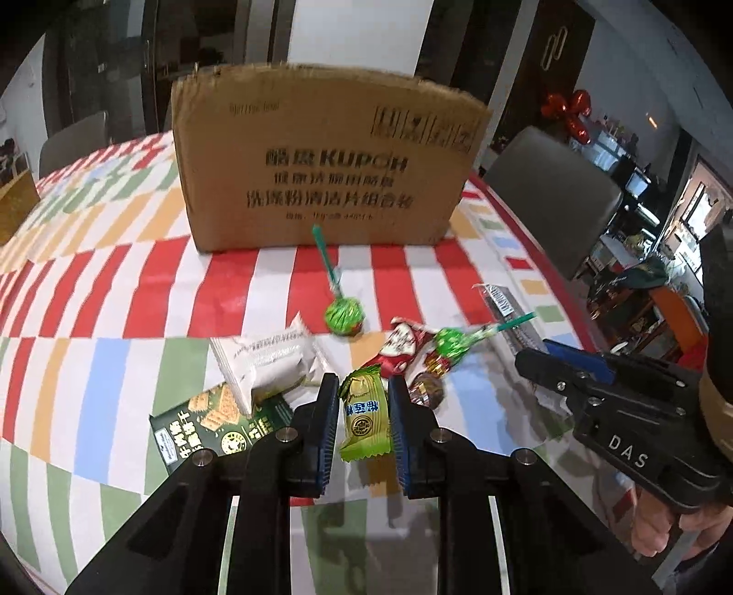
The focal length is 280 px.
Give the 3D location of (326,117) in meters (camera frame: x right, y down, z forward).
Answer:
(-0.023, -0.123, 0.147)

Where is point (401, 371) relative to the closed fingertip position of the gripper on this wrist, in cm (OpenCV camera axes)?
(2.3, 0.1, 3.5)

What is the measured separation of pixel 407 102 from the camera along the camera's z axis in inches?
5.74

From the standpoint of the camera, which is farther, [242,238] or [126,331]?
[242,238]

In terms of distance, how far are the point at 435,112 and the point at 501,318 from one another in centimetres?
14.5

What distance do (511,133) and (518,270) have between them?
8.095ft

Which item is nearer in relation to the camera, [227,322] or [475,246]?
[227,322]

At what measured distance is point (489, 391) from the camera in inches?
7.22

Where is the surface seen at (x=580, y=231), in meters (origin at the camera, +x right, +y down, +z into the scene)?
(0.516, -0.189, 0.501)

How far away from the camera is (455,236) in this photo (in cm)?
29.3

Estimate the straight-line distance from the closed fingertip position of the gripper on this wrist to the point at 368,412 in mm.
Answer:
25

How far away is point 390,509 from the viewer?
12.8cm

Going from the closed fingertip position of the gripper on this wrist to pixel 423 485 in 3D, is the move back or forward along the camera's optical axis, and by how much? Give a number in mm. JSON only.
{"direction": "back", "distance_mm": 69}

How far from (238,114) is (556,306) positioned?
0.337 metres

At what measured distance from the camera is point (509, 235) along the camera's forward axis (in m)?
0.323

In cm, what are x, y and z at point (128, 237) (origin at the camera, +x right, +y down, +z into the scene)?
(-25.3, -8.0, 21.7)

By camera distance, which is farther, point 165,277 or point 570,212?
point 570,212

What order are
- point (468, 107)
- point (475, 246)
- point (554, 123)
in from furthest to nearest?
point (554, 123) > point (475, 246) > point (468, 107)

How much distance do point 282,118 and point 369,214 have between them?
0.107 metres

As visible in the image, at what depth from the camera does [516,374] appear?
196 millimetres

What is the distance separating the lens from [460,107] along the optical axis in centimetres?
15.1

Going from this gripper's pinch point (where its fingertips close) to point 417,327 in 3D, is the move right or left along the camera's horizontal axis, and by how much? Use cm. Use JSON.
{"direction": "right", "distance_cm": 3.6}

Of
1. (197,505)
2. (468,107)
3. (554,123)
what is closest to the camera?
(197,505)

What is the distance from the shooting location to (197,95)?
110 mm

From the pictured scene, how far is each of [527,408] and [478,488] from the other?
0.163 m

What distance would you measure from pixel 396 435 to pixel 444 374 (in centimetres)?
10.9

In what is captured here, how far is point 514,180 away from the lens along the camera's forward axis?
635 mm
